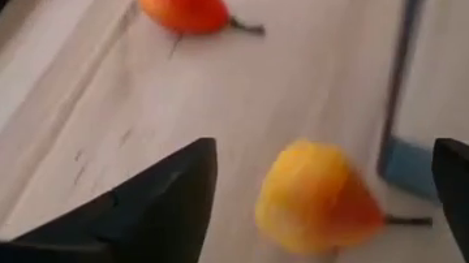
[request] Work out how far the small orange-red fruit at [313, 201] is from the camera's viewpoint. Answer in metres. No need to be exact. Just the number.
[reply] 0.11
[request] My hand camera: how far up or down to the small orange-red fruit at [313, 201] from my aim? Answer in metres. No need to be exact.
[reply] 0.01 down
